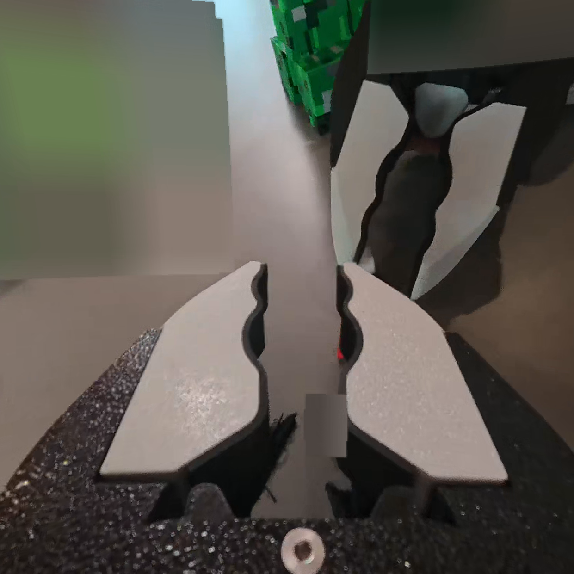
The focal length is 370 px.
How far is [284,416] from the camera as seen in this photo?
0.576 feet

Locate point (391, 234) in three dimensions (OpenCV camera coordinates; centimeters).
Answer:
(6.5, -3.1, 22.7)

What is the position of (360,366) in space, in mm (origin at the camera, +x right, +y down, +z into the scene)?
(17, 18, 83)

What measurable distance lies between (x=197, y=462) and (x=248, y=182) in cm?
26.2

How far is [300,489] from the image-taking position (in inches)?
6.09

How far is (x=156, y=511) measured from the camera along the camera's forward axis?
0.06 metres

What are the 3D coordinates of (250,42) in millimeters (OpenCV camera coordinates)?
(-44, -312, 486)

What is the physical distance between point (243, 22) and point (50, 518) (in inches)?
24.89

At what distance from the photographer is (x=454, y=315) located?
183mm

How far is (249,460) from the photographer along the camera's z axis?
0.237 ft

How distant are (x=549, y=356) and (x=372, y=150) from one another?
122mm

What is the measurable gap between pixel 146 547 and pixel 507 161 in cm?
18.0

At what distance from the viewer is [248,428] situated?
0.07 m

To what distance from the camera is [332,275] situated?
22.0 cm

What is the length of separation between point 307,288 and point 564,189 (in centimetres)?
16.0

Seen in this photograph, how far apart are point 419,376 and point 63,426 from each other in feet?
0.24

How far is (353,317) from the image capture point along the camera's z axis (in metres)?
0.10

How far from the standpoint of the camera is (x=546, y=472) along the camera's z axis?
61 mm
